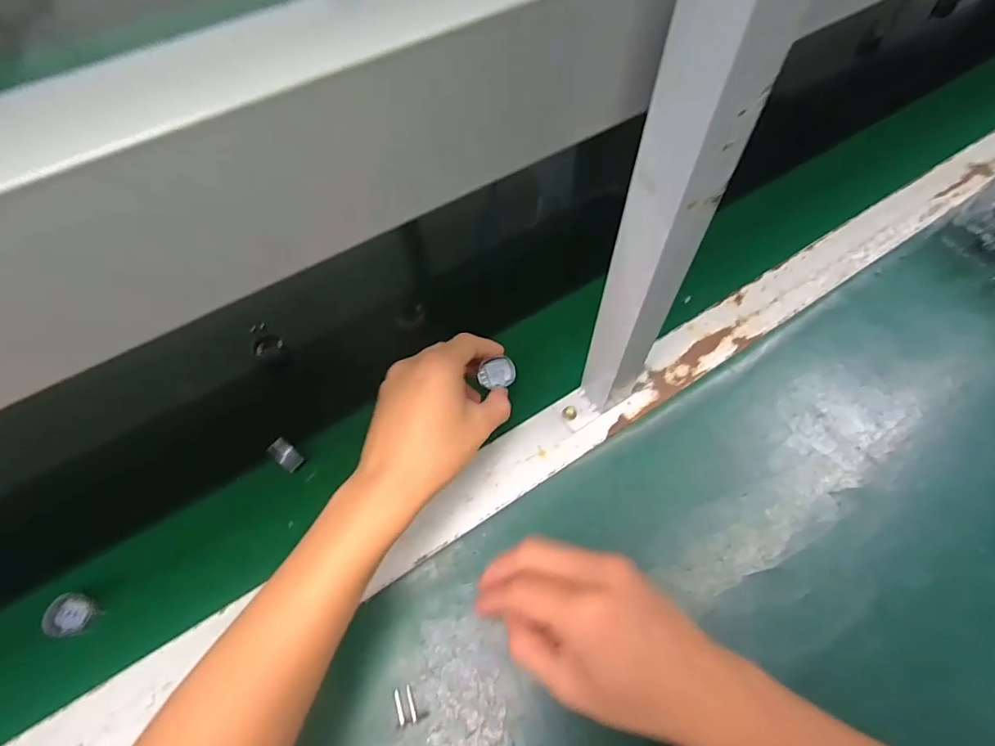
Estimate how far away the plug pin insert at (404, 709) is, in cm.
30.4
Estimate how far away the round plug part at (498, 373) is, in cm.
36.5
